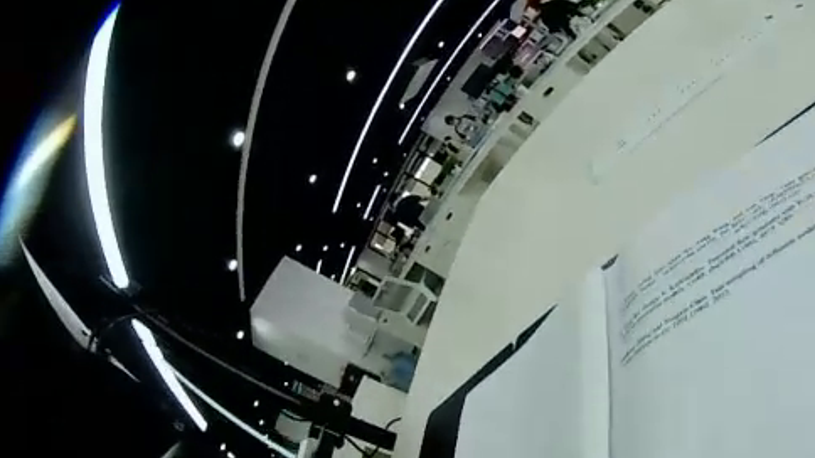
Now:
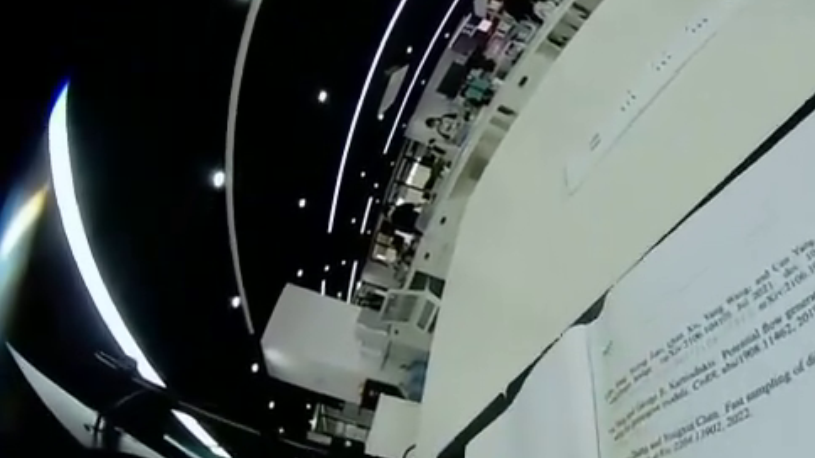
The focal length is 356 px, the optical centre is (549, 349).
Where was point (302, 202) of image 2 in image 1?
[312, 178]
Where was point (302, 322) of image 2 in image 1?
[293, 296]
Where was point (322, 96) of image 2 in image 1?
[350, 76]
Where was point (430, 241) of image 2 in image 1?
[432, 235]
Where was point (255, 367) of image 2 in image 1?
[240, 335]
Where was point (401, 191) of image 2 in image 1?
[409, 183]
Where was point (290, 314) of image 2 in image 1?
[283, 286]
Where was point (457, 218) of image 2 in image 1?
[466, 213]
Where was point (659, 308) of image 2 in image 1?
[667, 248]
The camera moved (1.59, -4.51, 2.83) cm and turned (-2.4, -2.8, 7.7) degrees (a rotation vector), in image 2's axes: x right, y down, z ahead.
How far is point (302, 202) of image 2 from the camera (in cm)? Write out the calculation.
In image 1: (312, 178)
Lens distortion: too large to triangulate
Depth: about 364.1 cm
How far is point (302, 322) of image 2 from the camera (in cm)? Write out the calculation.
In image 1: (293, 296)
Lens distortion: too large to triangulate
Depth: about 386.6 cm
